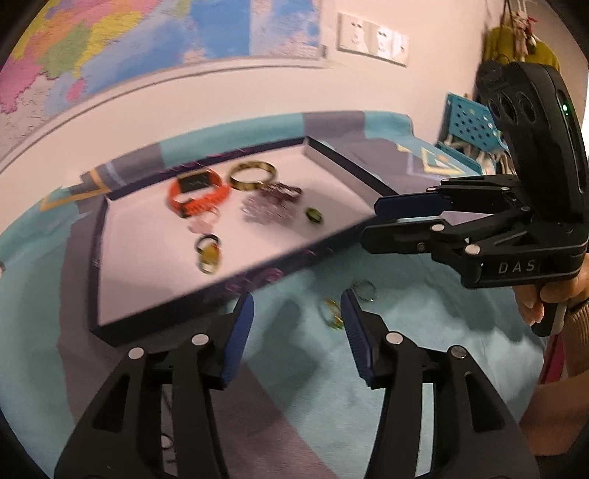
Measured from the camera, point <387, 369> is 2.5 in away.
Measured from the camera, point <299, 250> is 6.3 in away.
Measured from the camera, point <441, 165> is 14.5 in away.
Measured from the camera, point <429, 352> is 2.7 in away.
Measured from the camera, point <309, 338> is 5.6 in away.
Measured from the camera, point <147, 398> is 1.9 in away.
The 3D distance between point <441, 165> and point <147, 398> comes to 19.9 in.
